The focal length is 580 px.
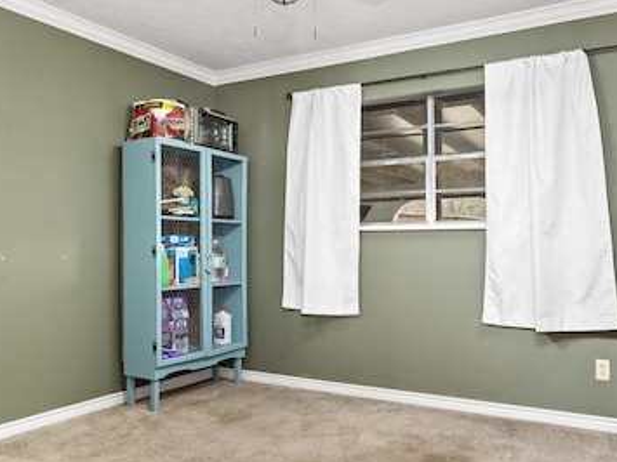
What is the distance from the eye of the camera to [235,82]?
15.6 ft

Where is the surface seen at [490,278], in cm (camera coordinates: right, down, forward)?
(114, 30, 355)

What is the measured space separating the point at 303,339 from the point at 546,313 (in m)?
1.76

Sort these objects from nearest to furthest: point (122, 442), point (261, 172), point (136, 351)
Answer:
point (122, 442) → point (136, 351) → point (261, 172)

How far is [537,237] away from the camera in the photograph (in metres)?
3.37

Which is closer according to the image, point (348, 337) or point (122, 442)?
point (122, 442)

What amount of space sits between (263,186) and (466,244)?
1685 millimetres

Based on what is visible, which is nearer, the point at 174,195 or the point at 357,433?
the point at 357,433

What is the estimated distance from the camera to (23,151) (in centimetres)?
340

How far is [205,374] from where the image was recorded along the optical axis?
14.6 ft

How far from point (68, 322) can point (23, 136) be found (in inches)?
44.2

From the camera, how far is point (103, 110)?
153 inches

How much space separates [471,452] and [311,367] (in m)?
1.60

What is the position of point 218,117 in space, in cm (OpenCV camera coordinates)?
(-65, -81, 427)

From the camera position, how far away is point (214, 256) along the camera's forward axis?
4253 mm

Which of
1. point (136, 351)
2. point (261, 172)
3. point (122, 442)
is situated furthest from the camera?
point (261, 172)

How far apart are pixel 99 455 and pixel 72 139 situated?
193 cm

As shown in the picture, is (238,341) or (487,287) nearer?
(487,287)

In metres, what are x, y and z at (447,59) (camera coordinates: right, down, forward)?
(0.91, -1.11, 3.87)

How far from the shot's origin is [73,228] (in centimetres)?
364

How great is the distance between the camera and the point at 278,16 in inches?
145

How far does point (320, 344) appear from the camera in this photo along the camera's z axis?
4.20 meters

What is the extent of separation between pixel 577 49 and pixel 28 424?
3851mm
